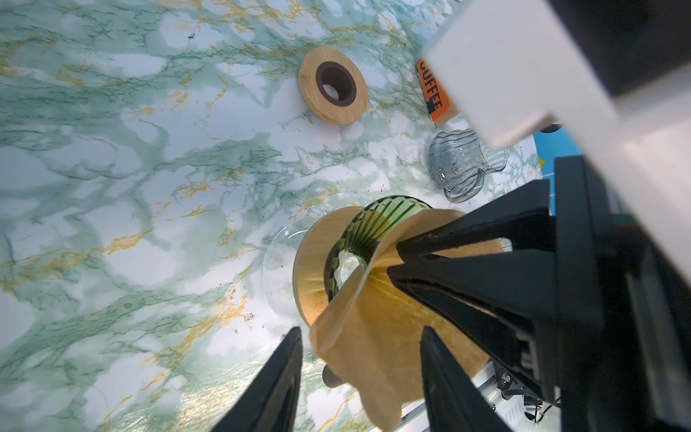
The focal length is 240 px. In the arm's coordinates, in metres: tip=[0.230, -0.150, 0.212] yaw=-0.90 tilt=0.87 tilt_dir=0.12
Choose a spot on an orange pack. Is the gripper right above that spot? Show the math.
Orange pack: at (442, 110)
Spot straight below the gripper: (293, 308)
Offset right in the image: about 0.277 m
Offset up in the image: about 0.275 m
Image right, in the arm's axes = (cos(yaw), sin(yaw)) = (cos(-0.90), sin(-0.90)) = (0.622, -0.783)
Image up, in the arm's axes = (-sin(yaw), cos(yaw)) = (0.783, 0.622)
Move = offset right * image right + offset up * image up = 0.277 * (0.622, -0.783) + 0.275 * (0.783, 0.622) = (0.388, -0.046) m
Goal = tip + move = (0.230, -0.150) + (0.388, -0.046) = (0.618, -0.196) m
Length of the move = sqrt(0.388^2 + (-0.046)^2) = 0.391 m
Lined up (within 0.02 m)? 0.391 >= 0.02, so no
